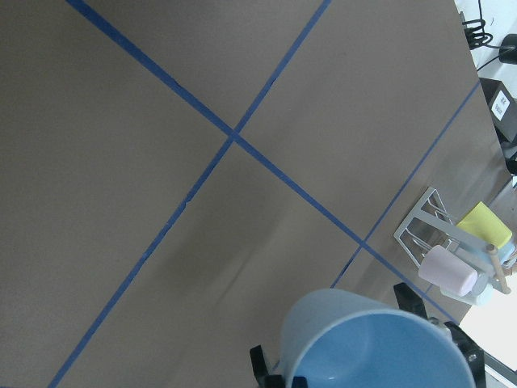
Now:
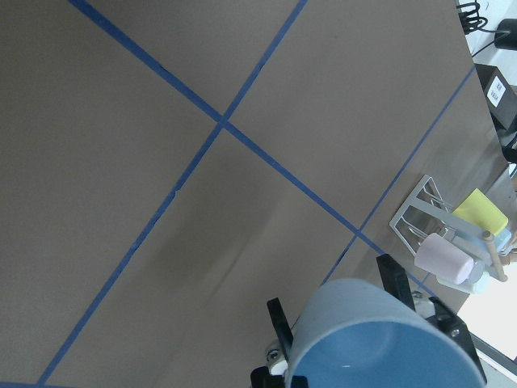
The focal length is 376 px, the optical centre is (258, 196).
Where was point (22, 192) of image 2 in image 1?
[39, 203]
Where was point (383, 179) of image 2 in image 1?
[388, 191]
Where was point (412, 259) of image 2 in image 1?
[416, 270]
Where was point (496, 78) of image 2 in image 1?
[500, 92]
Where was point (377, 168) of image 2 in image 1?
[383, 180]
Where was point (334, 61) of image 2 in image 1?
[343, 77]
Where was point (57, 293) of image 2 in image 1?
[69, 301]
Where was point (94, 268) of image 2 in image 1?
[105, 277]
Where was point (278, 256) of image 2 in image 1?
[284, 266]
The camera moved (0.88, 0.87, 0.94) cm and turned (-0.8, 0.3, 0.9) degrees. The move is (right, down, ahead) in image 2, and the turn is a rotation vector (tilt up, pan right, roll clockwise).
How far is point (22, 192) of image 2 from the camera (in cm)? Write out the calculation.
Match in image 1: (39, 203)
Lens distortion: small
With the camera's turn undone = (39, 203) rotated by (0.8, -0.3, -0.9) degrees = (37, 201)
Disparity in x = 37 - 22 = 15 px
Pixels from centre = 37 - 258 = -221 px
Depth = (focal length · move right - pixels from centre · move ahead) / disparity = (376 · 0.88 - (-221) · 0.94) / 15 = (330.88 - (-207.74)) / 15 = 538.62 / 15 = 35.9 cm
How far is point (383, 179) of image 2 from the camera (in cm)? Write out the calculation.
Match in image 1: (388, 191)
Lens distortion: small
With the camera's turn undone = (388, 191) rotated by (0.8, -0.3, -0.9) degrees = (386, 184)
Disparity in y = 184 - 179 = 5 px, too small to triangulate
Estimated depth ≈ 70.5 cm
